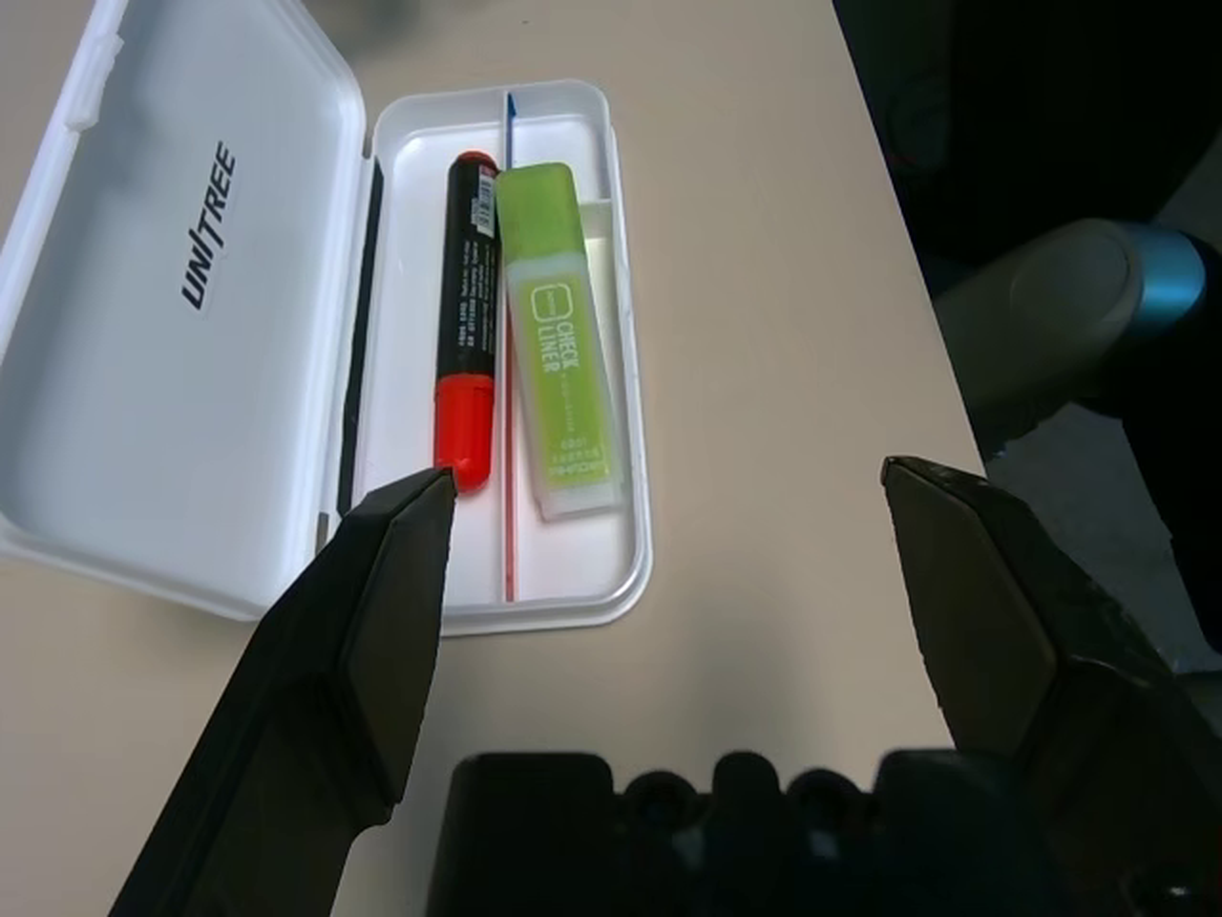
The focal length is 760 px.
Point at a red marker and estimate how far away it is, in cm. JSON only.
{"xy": [464, 402], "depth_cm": 22.0}
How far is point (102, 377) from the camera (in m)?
0.15
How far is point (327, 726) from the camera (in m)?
0.08
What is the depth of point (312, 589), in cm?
8.7
